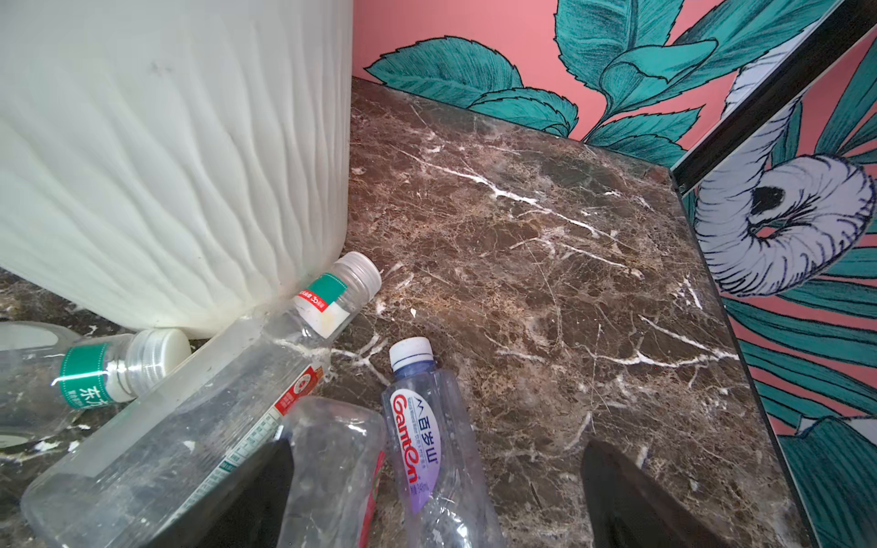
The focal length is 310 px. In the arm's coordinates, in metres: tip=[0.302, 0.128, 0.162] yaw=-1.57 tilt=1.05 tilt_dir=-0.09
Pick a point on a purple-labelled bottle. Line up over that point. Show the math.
Purple-labelled bottle: at (434, 450)
Spot straight below the gripper: (402, 478)
Gap right in the picture ≈ 0.017 m
Gap up in the picture ≈ 0.013 m
Picture right, in the arm's axes = (cos(yaw), sin(yaw)) = (cos(-1.57), sin(-1.57)) = (0.001, -1.000)
Picture up, in the arm's axes = (-sin(yaw), cos(yaw)) = (1.000, 0.001)
Move = gap right × picture right + gap up × picture up = 0.017 × (0.001, -1.000) + 0.013 × (1.000, 0.001) = (0.013, -0.017) m
Goal = tip + move = (0.302, 0.128) + (0.013, -0.017) = (0.315, 0.111) m
Distance to move = √(0.013² + (-0.017)²) = 0.021 m
Lined up before moving (within 0.02 m)? 0.021 ≥ 0.02, so no
